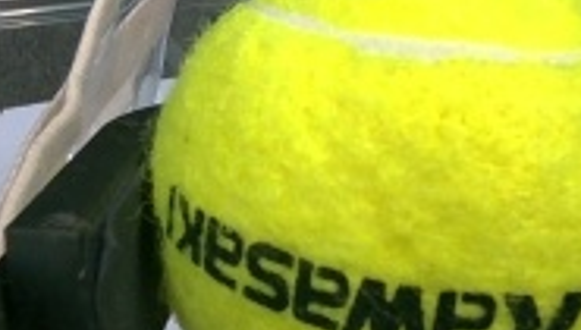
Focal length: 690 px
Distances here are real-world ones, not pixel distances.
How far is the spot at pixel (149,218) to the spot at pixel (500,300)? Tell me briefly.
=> 4.3 cm
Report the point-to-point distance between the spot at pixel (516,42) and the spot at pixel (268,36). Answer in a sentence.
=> My estimate is 2.5 cm.
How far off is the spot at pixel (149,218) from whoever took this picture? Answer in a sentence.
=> The spot at pixel (149,218) sits about 8.4 cm away.
